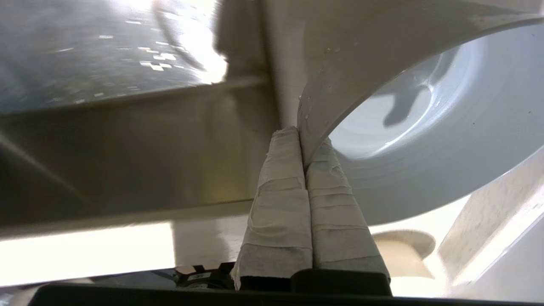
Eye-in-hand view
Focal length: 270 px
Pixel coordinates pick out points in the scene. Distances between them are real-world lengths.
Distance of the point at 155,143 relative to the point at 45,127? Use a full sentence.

The point at 45,127 and the point at 155,143 are 188 mm apart.

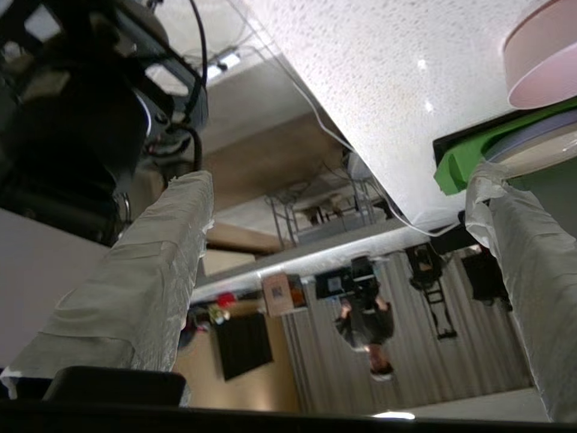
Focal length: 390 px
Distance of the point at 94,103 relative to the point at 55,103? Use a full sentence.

The point at 55,103 and the point at 94,103 are 25 mm apart.

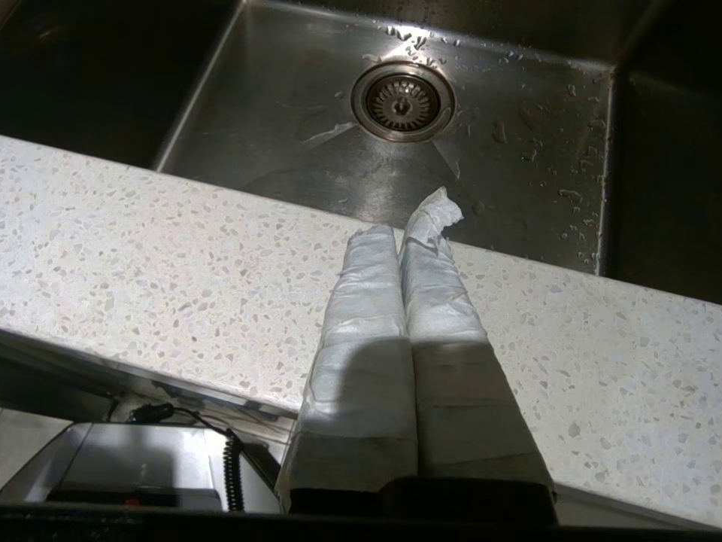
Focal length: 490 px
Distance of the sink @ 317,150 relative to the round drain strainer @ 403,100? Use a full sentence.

The round drain strainer @ 403,100 and the sink @ 317,150 are 119 mm apart.

